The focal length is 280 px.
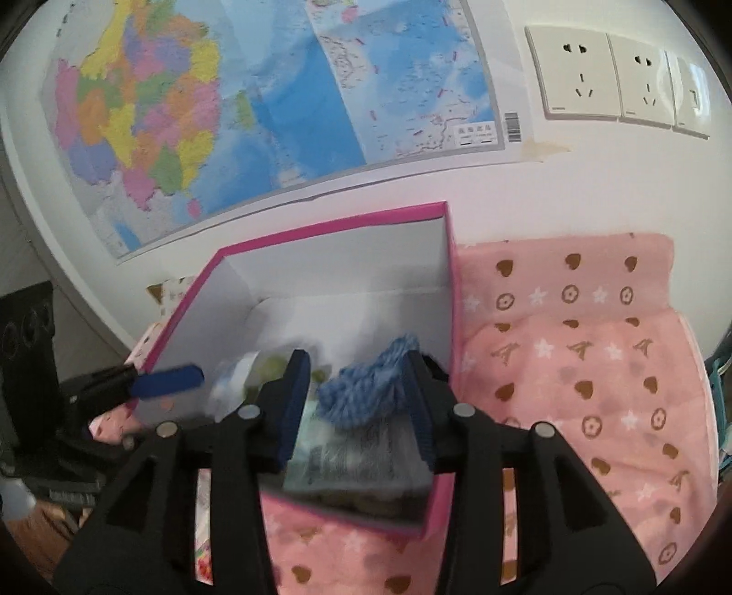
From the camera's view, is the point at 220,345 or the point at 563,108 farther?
the point at 220,345

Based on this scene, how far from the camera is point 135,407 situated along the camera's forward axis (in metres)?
0.201

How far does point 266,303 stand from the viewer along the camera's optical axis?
1.299 ft

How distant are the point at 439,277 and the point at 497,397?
0.464 feet

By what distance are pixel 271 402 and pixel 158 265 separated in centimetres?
59.8

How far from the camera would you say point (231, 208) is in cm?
34.4

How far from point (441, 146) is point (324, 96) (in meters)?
0.117

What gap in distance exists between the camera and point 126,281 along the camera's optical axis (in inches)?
25.78

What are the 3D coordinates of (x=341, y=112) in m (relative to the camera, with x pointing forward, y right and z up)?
(0.224, -0.013, 0.162)

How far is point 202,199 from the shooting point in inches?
13.61

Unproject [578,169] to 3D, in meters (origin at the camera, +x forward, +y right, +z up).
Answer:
(0.186, 0.211, 0.112)

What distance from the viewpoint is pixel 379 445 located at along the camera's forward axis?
0.502 feet

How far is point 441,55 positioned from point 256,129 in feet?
0.652

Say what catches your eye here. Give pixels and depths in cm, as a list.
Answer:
- box (331,227): 27.9 cm
- pink cloth (573,367): 18.6 cm
- scrunchie (366,388): 15.8 cm
- map (255,101): 23.1 cm

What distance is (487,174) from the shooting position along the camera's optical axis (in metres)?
0.228

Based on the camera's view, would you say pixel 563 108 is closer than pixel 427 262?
Yes

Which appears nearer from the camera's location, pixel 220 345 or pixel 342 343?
pixel 342 343

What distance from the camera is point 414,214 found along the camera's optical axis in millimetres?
243
